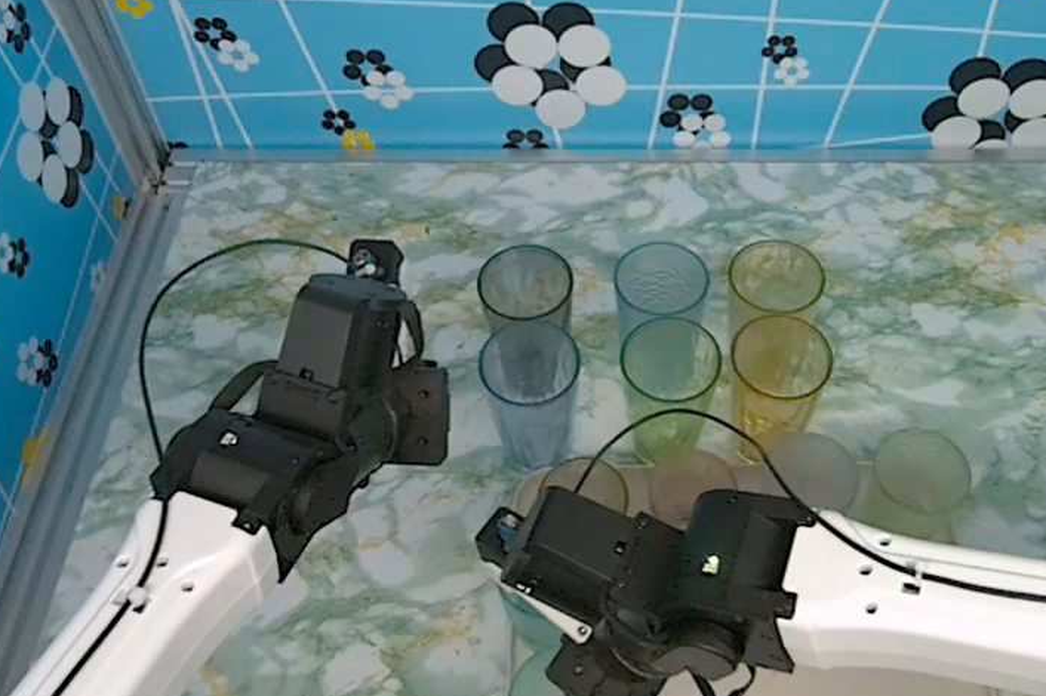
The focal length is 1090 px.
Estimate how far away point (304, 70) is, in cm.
118.7
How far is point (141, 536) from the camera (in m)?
0.509
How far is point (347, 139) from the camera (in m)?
1.261
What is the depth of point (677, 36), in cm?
115.2
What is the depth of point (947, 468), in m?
0.881
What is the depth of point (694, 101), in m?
1.228
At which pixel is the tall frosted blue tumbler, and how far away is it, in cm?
(651, 279), 100.2 cm
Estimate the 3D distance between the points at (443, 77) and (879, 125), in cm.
49.7
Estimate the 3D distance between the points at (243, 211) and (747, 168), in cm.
55.8
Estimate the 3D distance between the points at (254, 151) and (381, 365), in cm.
73.5
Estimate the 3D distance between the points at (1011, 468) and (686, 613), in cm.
56.8
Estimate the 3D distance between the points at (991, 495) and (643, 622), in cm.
49.8
